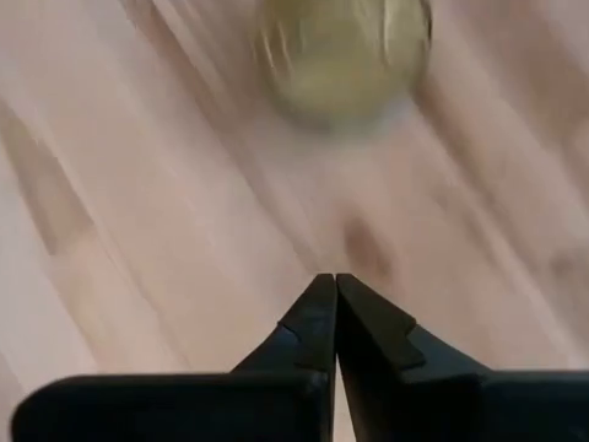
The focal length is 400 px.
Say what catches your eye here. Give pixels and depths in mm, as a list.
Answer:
- tin [344, 44]: 216 mm

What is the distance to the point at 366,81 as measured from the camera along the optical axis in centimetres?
21.4

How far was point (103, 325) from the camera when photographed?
216 mm

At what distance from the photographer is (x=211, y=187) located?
21.6 cm

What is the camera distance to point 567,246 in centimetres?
20.3

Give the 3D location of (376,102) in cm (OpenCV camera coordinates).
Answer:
(4.4, -6.4, 21.3)

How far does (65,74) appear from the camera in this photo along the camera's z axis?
0.225 m

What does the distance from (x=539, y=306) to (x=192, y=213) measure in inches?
7.45

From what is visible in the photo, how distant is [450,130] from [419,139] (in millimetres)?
18

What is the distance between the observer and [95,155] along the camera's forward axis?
0.221m

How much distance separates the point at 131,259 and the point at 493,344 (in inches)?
7.76

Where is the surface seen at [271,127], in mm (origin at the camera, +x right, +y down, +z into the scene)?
(-12, -51, 216)

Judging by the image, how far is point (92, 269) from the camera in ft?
0.715

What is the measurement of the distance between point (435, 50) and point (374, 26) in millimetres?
35

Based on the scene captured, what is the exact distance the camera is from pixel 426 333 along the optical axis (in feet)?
0.230
